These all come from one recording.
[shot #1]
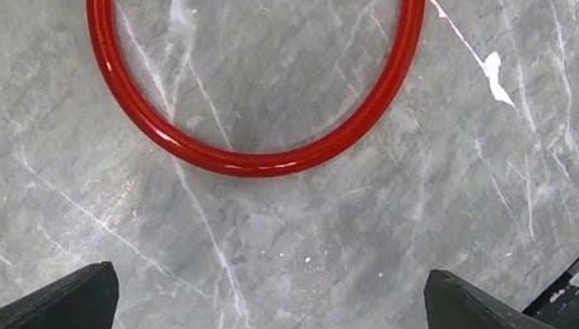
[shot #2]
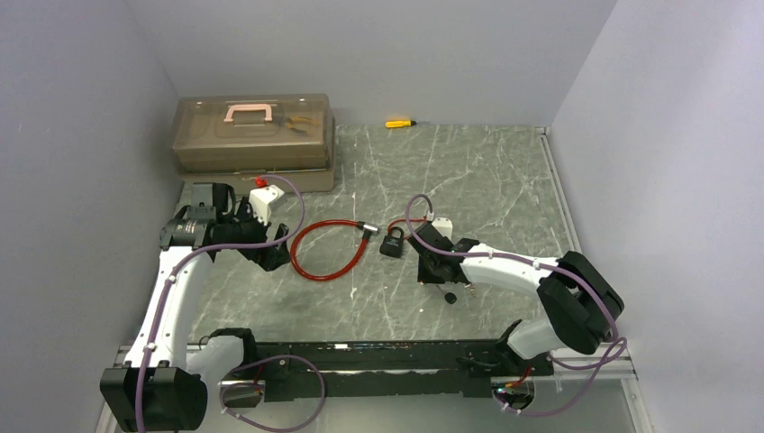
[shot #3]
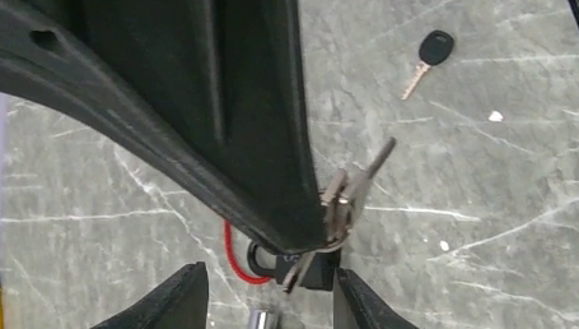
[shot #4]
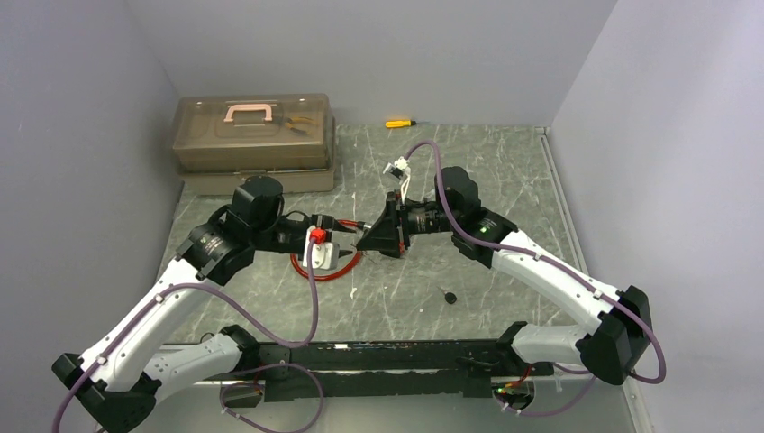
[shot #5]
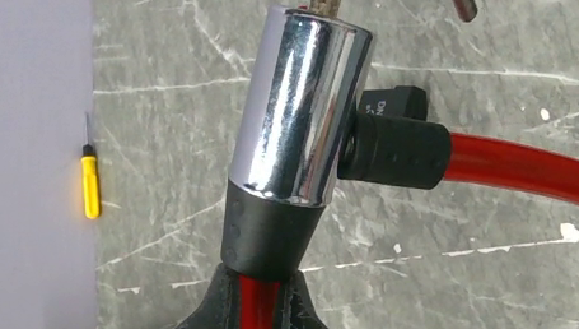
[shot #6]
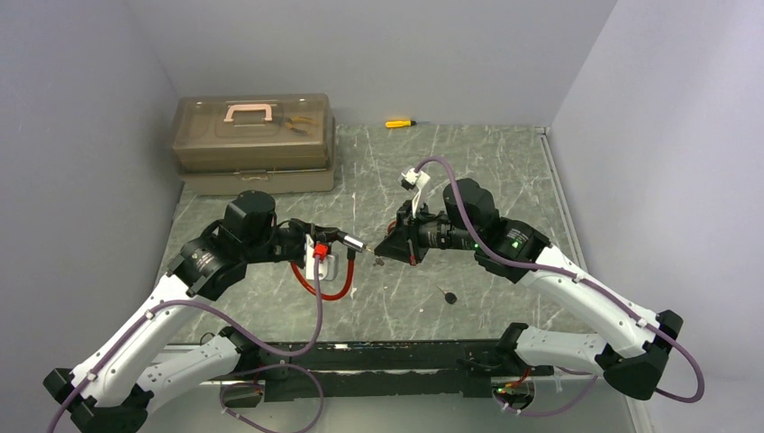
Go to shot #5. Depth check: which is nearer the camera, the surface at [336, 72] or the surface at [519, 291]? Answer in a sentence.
Looking at the surface at [336, 72] and the surface at [519, 291], the camera sits closer to the surface at [336, 72].
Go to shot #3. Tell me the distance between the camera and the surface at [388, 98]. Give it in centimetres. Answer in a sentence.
The estimated depth of the surface at [388, 98] from the camera is 48.2 centimetres.
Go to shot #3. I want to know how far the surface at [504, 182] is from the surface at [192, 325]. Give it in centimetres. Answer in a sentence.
The vector from the surface at [504, 182] to the surface at [192, 325] has a length of 33.6 centimetres.
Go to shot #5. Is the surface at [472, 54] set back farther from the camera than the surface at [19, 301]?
no
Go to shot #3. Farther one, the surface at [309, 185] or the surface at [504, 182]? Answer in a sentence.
Looking at the surface at [309, 185] and the surface at [504, 182], the one further back is the surface at [504, 182].
